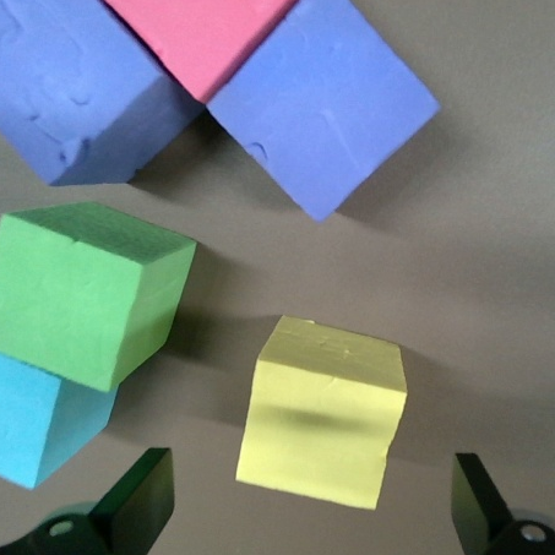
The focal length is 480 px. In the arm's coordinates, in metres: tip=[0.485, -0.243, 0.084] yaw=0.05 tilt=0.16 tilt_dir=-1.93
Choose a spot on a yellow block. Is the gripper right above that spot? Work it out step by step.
Yellow block: pixel (324, 413)
Spot straight below the gripper: (323, 426)
Offset right in the image ≈ 0.000 m
Offset up in the image ≈ 0.006 m
Image right, in the arm's axes = (cos(yaw), sin(yaw)) = (cos(0.05), sin(0.05)) = (0.999, 0.050)
Image up, in the arm's axes = (-sin(yaw), cos(yaw)) = (-0.050, 0.999)
Move = offset right · image right + offset up · image up = 0.000 · (0.999, 0.050) + 0.006 · (-0.050, 0.999) = (0.000, 0.006) m
Target = tip + move = (0.485, -0.243) + (0.000, 0.006) = (0.485, -0.237) m
Length of the move = √(0.000² + 0.006²) = 0.006 m
Lined up (within 0.02 m)? 0.006 < 0.02, so yes
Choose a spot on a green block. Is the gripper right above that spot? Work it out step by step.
Green block: pixel (83, 293)
Spot straight below the gripper: (323, 426)
Offset right in the image ≈ -0.094 m
Offset up in the image ≈ 0.059 m
Image right, in the arm's axes = (cos(yaw), sin(yaw)) = (cos(0.05), sin(0.05)) = (0.999, 0.050)
Image up, in the arm's axes = (-sin(yaw), cos(yaw)) = (-0.050, 0.999)
Move = offset right · image right + offset up · image up = -0.094 · (0.999, 0.050) + 0.059 · (-0.050, 0.999) = (-0.097, 0.054) m
Target = tip + move = (0.485, -0.243) + (-0.097, 0.054) = (0.388, -0.189) m
Length of the move = √((-0.097)² + 0.054²) = 0.111 m
Lined up (within 0.02 m)? 0.111 ≥ 0.02, so no
